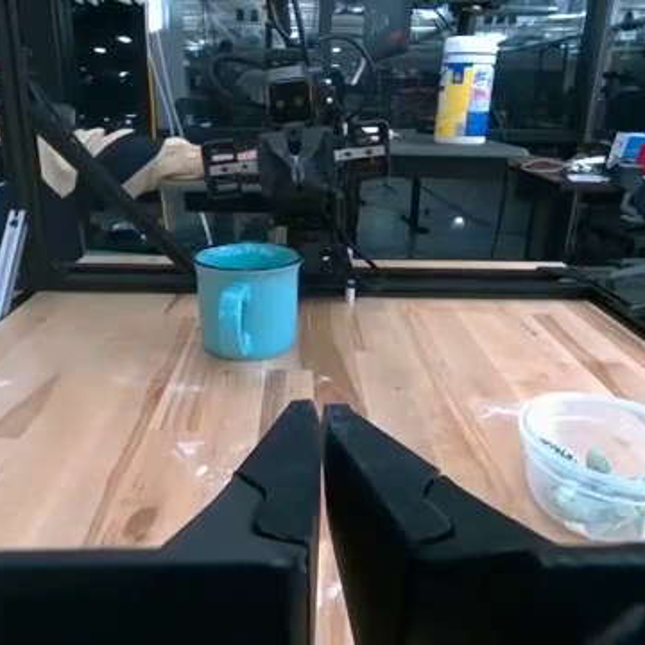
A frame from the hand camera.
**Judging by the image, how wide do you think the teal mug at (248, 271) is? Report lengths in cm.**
9.4

